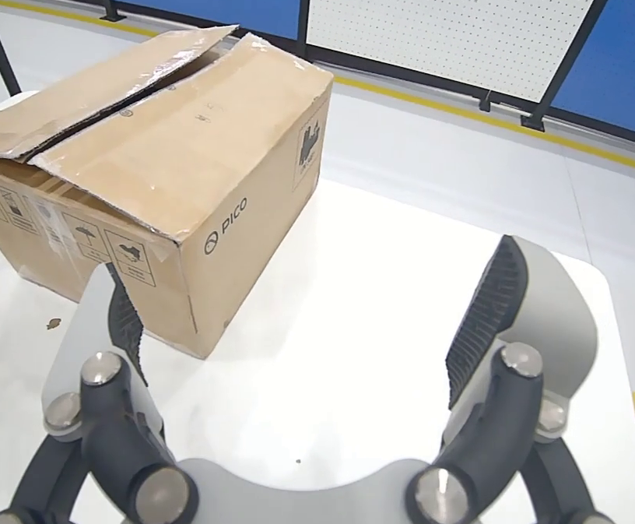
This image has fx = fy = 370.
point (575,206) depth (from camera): 1.71 meters.
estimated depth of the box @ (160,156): 0.27 meters.
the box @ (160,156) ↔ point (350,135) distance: 1.69 meters.
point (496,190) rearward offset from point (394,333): 1.30 meters.
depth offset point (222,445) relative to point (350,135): -1.53 meters.
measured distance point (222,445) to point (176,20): 2.91 meters.
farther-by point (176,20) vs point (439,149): 0.56 meters.
